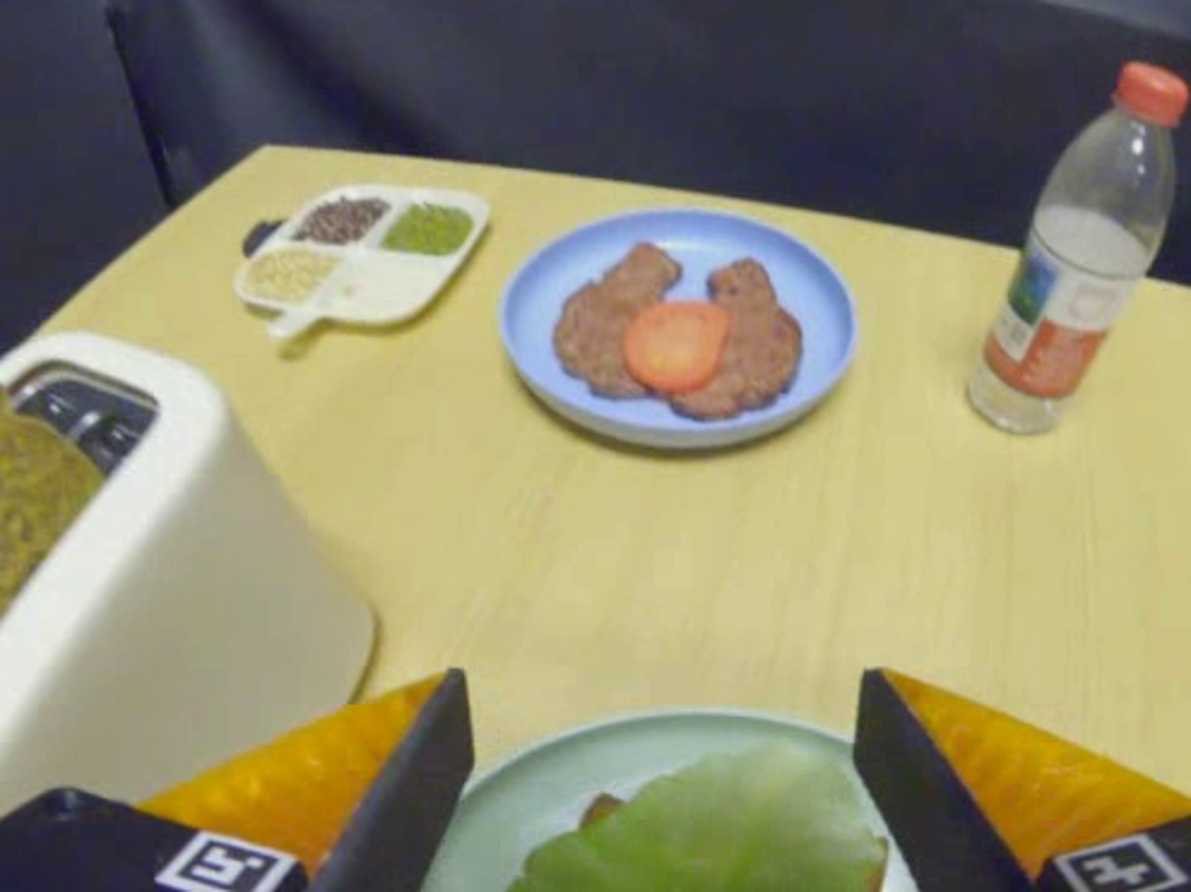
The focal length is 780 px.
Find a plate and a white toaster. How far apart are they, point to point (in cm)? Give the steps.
Plate: pixel (703, 234), depth ≈ 53.8 cm
White toaster: pixel (179, 643), depth ≈ 18.0 cm
Difference across the image ≈ 25.7 cm
Depth difference = 53.8 − 18.0 = 35.8 cm
Distance = √(difference across the image² + depth difference²) = √(25.7² + 35.8²) = 44.1 cm
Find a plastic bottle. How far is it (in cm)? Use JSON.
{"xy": [1098, 227], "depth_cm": 32.2}
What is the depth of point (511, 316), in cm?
45.9
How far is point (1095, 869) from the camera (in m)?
0.059
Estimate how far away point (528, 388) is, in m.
0.450
